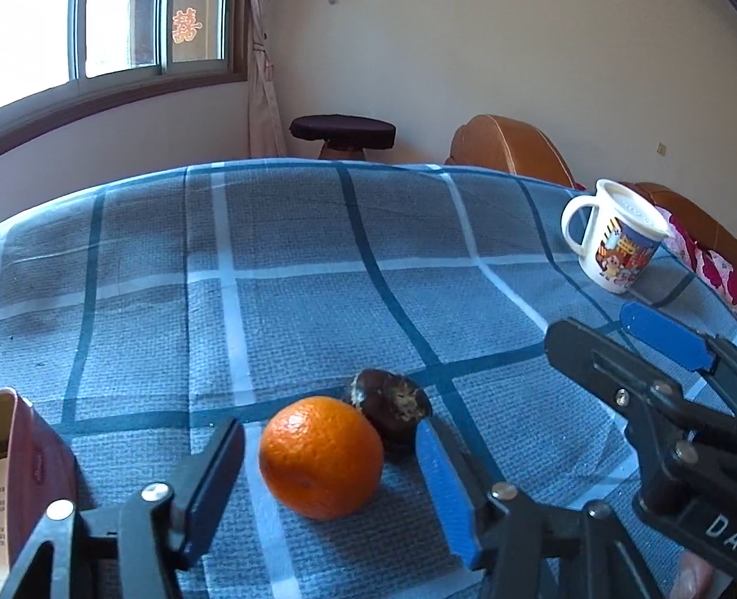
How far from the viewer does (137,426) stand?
0.131 metres

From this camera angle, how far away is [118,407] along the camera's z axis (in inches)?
5.35

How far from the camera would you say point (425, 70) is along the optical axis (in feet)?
6.124

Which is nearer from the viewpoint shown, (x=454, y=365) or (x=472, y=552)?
(x=472, y=552)

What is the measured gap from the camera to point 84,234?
0.197 m

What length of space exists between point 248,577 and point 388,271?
216 millimetres

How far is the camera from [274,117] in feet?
6.431

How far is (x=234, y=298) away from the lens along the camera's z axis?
0.668 feet

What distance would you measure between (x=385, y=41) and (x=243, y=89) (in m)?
0.946

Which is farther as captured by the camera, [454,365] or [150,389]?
[454,365]

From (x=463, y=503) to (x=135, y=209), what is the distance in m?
0.277

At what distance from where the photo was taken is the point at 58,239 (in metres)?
0.188

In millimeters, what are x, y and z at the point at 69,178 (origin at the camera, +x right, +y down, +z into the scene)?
(-973, -449, 785)

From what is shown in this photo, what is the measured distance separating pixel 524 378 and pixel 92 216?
333mm

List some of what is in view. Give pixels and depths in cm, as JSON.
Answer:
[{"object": "blue checked cloth", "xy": [283, 299], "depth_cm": 21.4}]

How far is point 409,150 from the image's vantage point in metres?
2.217

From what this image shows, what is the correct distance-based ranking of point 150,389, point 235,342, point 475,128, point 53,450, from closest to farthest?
point 53,450, point 150,389, point 235,342, point 475,128

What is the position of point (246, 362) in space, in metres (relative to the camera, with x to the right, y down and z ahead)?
(-0.064, 0.033, 0.172)
